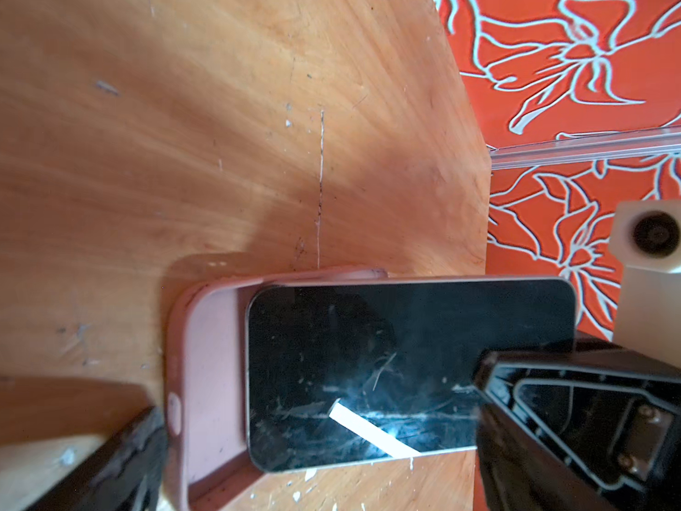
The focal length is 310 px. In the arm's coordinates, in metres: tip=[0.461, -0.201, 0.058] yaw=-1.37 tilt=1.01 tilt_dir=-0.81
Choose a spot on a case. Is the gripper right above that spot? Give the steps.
Case: at (211, 361)
Where the gripper would land: (228, 388)
Gap right in the picture ≈ -0.008 m
Gap up in the picture ≈ 0.012 m
Picture right, in the arm's axes = (cos(yaw), sin(yaw)) = (cos(-1.37), sin(-1.37)) = (0.199, -0.980)
Picture up, in the arm's axes = (-sin(yaw), cos(yaw)) = (0.980, 0.199)
Move = gap right × picture right + gap up × picture up = -0.008 × (0.199, -0.980) + 0.012 × (0.980, 0.199) = (0.010, 0.010) m
New position = tip + move = (0.461, -0.201) + (0.010, 0.010) = (0.471, -0.191) m
Distance to move = √(0.010² + 0.010²) = 0.014 m
Lined up (within 0.02 m)? 0.014 < 0.02, so yes
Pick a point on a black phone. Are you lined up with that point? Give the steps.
Black phone: at (392, 361)
Where the gripper would land: (228, 388)
Gap right in the picture ≈ 0.047 m
Gap up in the picture ≈ 0.006 m
Picture right, in the arm's axes = (cos(yaw), sin(yaw)) = (cos(-1.37), sin(-1.37)) = (0.199, -0.980)
Picture up, in the arm's axes = (-sin(yaw), cos(yaw)) = (0.980, 0.199)
Move = gap right × picture right + gap up × picture up = 0.047 × (0.199, -0.980) + 0.006 × (0.980, 0.199) = (0.015, -0.045) m
New position = tip + move = (0.461, -0.201) + (0.015, -0.045) = (0.476, -0.246) m
Distance to move = √(0.015² + (-0.045)²) = 0.047 m
Lined up (within 0.02 m)? 0.047 ≥ 0.02, so no
